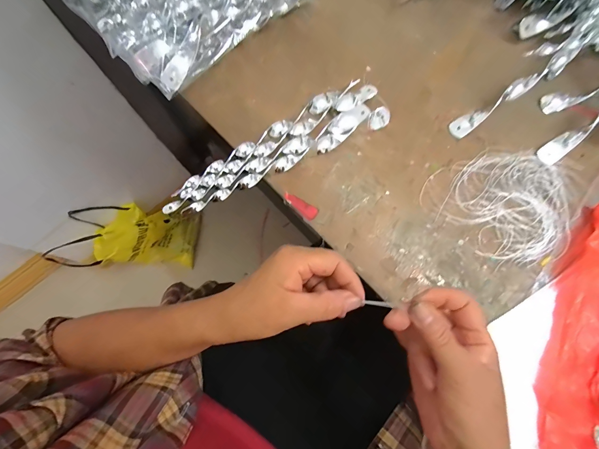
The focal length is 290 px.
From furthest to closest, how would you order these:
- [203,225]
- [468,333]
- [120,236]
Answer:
[203,225]
[120,236]
[468,333]

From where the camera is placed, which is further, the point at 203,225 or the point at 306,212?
the point at 203,225

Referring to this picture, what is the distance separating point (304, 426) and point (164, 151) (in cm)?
84.9

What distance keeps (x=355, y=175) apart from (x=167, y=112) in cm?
70.1

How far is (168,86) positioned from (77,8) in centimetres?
14.1

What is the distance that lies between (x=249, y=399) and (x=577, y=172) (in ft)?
1.732

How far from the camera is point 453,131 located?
398mm

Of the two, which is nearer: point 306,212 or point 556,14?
point 306,212

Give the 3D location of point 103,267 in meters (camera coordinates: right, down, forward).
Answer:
(-0.699, 0.153, 1.042)

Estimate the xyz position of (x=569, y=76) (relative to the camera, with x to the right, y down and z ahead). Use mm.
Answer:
(397, -217, 429)

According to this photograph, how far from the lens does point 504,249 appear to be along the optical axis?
0.349 metres

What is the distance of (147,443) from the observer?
20.0cm

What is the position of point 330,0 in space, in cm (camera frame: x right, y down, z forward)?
(5.1, -36.4, 47.5)

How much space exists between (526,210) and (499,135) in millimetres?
111

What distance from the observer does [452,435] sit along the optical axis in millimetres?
209

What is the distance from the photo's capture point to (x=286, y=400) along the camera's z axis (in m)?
0.402

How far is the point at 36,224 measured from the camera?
0.769m

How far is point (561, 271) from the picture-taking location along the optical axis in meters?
0.338

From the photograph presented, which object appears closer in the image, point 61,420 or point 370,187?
point 61,420

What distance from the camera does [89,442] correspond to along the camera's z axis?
0.183m

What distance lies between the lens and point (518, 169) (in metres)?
0.381

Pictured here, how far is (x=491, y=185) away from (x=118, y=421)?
44.9cm

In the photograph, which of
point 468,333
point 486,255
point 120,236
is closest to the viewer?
point 468,333
